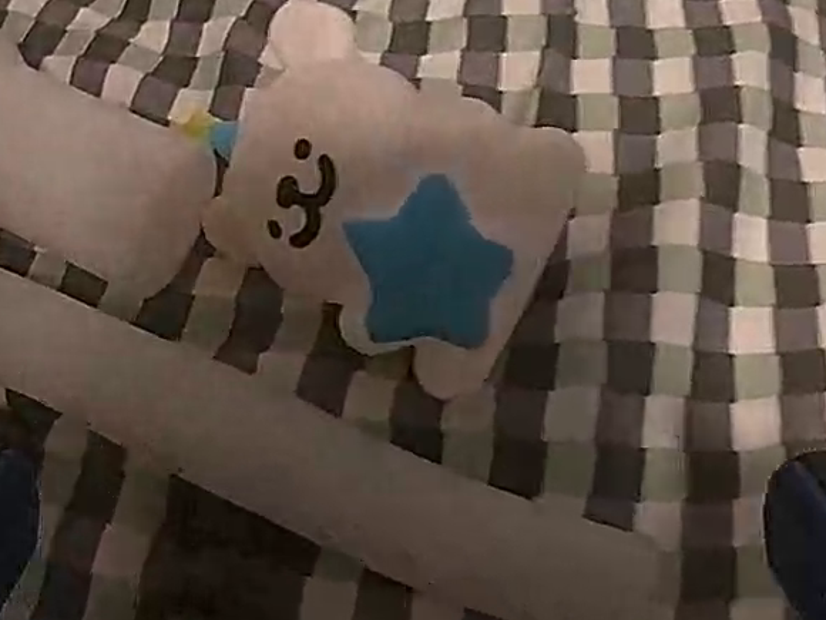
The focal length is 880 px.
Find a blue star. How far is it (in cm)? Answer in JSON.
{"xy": [433, 271], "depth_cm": 13.8}
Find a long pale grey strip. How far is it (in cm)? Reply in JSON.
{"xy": [244, 438], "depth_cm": 14.5}
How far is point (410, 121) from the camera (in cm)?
14.2
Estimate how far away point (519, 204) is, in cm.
13.5
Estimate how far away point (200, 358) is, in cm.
15.3
